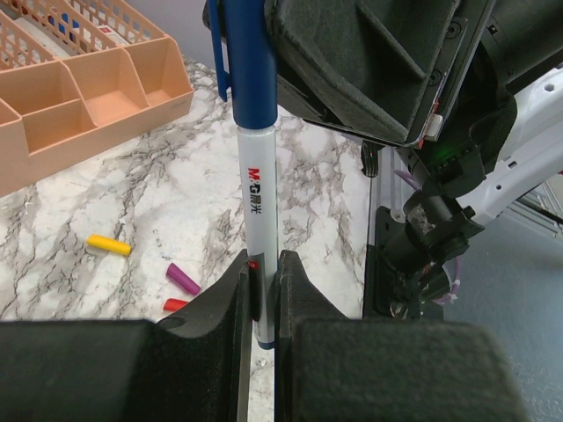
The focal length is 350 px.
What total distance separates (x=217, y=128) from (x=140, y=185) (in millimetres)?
172

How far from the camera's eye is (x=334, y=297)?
0.44 metres

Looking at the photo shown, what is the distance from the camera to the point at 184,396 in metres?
0.05

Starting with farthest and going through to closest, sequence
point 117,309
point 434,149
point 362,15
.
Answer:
point 117,309 → point 434,149 → point 362,15

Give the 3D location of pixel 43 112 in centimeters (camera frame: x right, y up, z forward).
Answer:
(-25.0, 10.6, 35.4)

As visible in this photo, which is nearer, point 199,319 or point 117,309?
point 199,319

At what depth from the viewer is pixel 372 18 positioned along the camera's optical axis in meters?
0.10

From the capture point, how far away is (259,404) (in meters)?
0.33

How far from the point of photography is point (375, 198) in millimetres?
598

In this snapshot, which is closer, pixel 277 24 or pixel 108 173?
pixel 277 24

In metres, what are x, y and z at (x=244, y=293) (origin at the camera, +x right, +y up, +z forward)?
(-0.011, -0.022, 0.099)

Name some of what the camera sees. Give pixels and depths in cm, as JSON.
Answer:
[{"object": "blue cap", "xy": [251, 71], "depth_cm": 7.6}]

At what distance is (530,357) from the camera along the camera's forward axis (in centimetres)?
51.2

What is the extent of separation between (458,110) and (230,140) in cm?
36.5

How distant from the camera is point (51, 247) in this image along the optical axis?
0.34 meters

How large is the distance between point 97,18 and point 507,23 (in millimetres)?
571

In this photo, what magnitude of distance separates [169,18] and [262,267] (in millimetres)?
660

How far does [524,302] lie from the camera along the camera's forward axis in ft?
1.93
